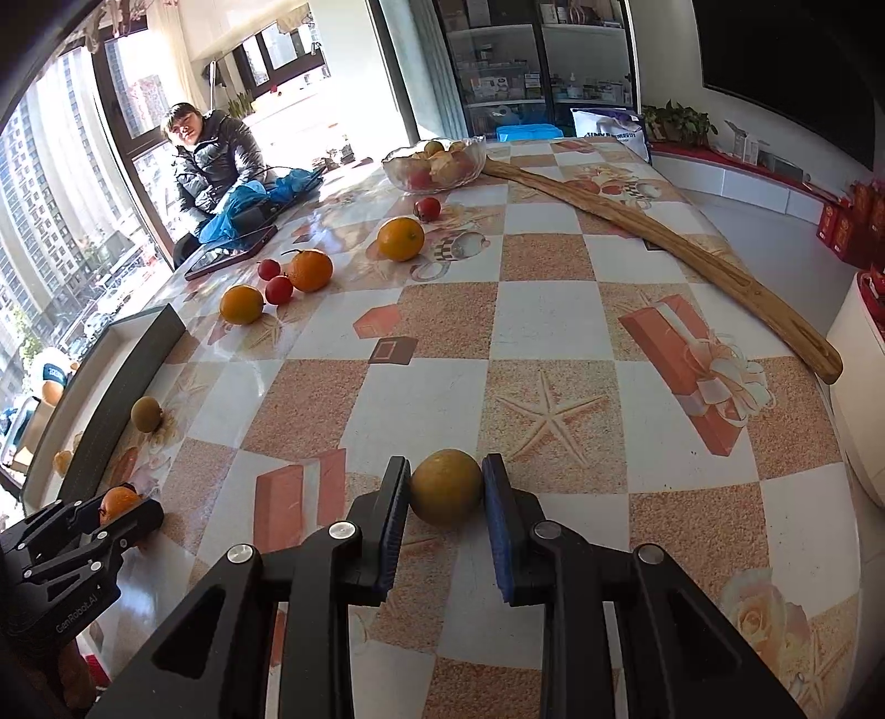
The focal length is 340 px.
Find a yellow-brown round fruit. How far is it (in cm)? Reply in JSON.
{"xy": [447, 483], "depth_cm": 10.3}
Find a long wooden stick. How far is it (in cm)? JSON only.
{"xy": [729, 278], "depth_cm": 14.9}
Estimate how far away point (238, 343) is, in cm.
22.8
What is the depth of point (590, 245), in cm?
21.6
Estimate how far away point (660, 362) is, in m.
0.142
